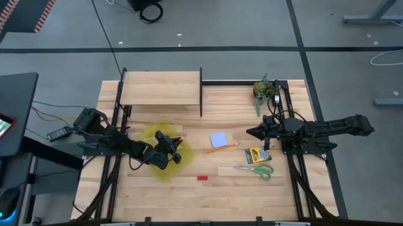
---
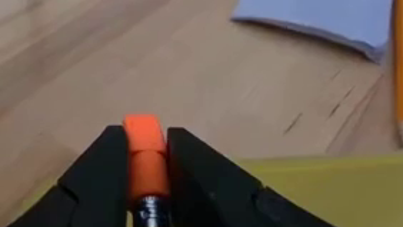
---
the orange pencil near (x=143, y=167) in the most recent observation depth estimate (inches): 3.8
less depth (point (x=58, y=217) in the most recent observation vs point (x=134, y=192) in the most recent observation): point (x=58, y=217) in the most recent observation
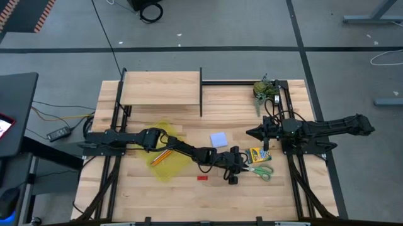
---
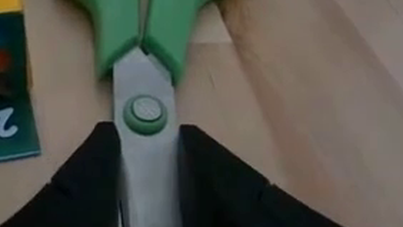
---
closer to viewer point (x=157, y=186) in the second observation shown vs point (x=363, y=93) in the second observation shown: point (x=157, y=186) in the second observation shown
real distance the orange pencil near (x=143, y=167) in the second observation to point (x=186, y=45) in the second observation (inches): 5.8
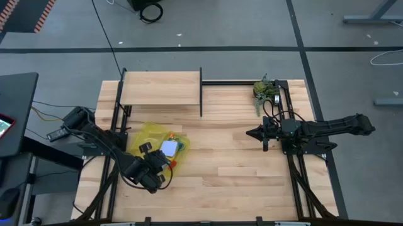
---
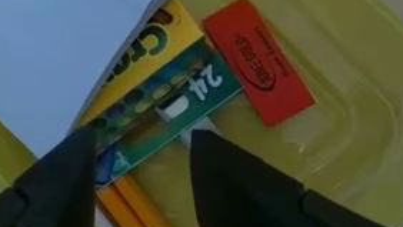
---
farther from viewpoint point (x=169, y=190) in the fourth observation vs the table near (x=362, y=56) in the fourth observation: table near (x=362, y=56) in the fourth observation
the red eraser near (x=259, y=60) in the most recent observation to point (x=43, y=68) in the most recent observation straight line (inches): 3.3
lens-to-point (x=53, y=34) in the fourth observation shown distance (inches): 5.2
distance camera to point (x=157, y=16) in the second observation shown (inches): 9.8
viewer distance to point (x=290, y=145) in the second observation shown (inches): 8.1
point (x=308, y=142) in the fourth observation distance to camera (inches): 5.1
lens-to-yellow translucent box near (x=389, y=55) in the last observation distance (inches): 8.1
